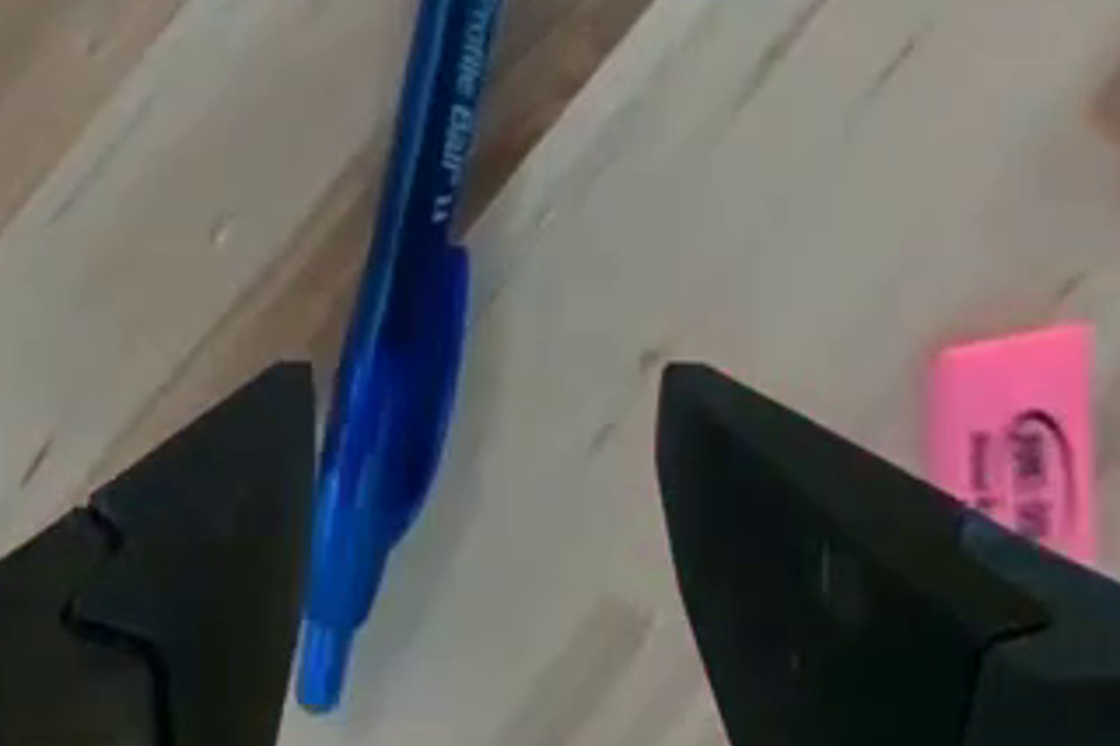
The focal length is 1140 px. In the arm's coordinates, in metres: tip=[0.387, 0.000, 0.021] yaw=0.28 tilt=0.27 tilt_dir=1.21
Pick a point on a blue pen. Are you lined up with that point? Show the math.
Blue pen: at (407, 323)
Going straight down, the gripper lands at: (445, 347)
Error right in the image ≈ -0.004 m
Error up in the image ≈ 0.003 m
Image right, in the arm's axes = (cos(yaw), sin(yaw)) = (cos(0.28), sin(0.28)) = (0.961, 0.276)
Image up, in the arm's axes = (-sin(yaw), cos(yaw)) = (-0.276, 0.961)
Move = error right · image right + error up · image up = -0.004 · (0.961, 0.276) + 0.003 · (-0.276, 0.961) = (-0.005, 0.002) m
Target = tip + move = (0.387, 0.000) + (-0.005, 0.002) = (0.382, 0.002) m
Length of the move = √((-0.005)² + 0.002²) = 0.005 m
Lined up (within 0.02 m)? 0.005 < 0.02, so yes
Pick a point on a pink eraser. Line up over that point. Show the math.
Pink eraser: at (1006, 394)
Going straight down, the gripper lands at: (445, 347)
Error right in the image ≈ 0.080 m
Error up in the image ≈ -0.012 m
Image right, in the arm's axes = (cos(yaw), sin(yaw)) = (cos(0.28), sin(0.28)) = (0.961, 0.276)
Image up, in the arm's axes = (-sin(yaw), cos(yaw)) = (-0.276, 0.961)
Move = error right · image right + error up · image up = 0.080 · (0.961, 0.276) + (-0.012) · (-0.276, 0.961) = (0.080, 0.011) m
Target = tip + move = (0.387, 0.000) + (0.080, 0.011) = (0.467, 0.011) m
Length of the move = √(0.080² + 0.011²) = 0.081 m
Lined up to begin with (within 0.02 m)? 0.081 ≥ 0.02, so no
